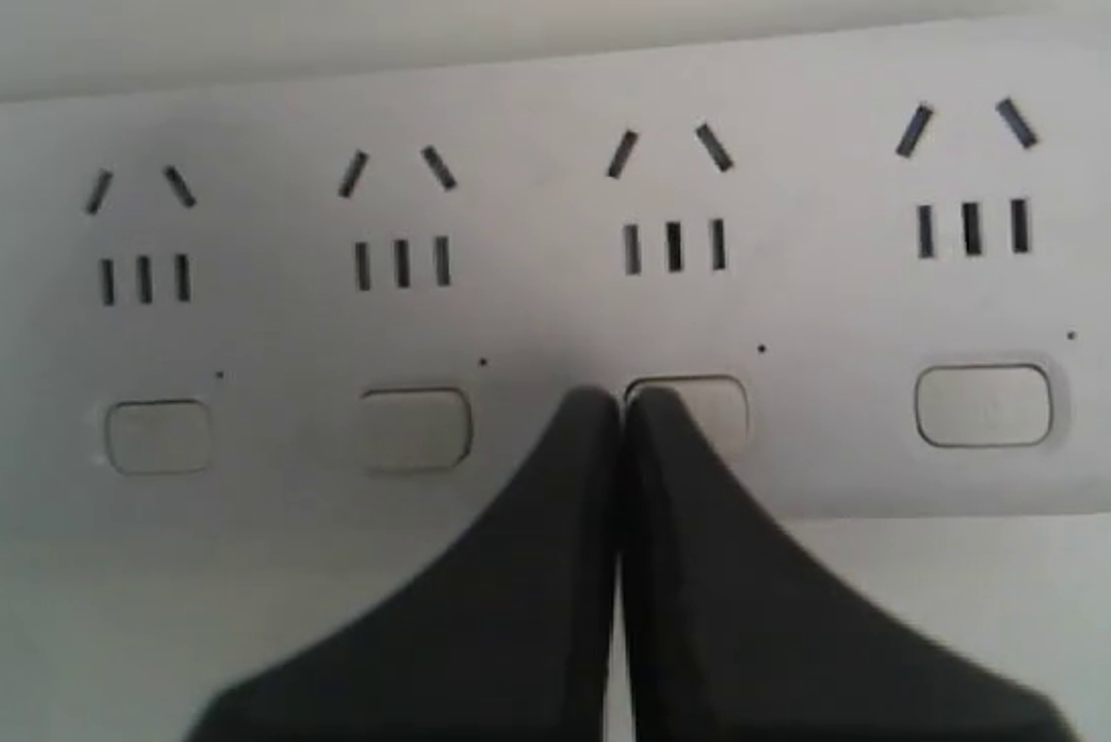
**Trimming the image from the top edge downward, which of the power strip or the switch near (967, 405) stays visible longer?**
the switch

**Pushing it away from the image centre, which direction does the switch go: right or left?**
right

